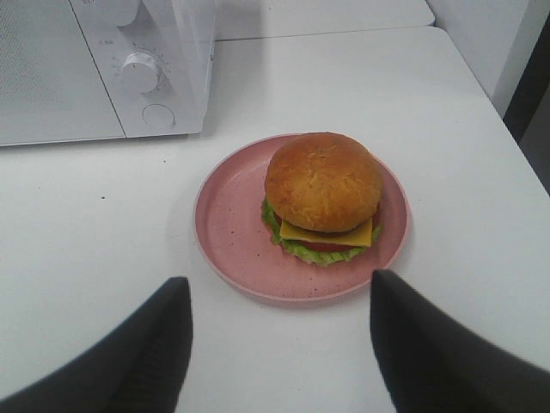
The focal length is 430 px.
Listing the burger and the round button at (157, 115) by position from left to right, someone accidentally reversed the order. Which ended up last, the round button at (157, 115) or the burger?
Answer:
the round button
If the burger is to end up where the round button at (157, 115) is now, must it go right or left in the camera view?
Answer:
left
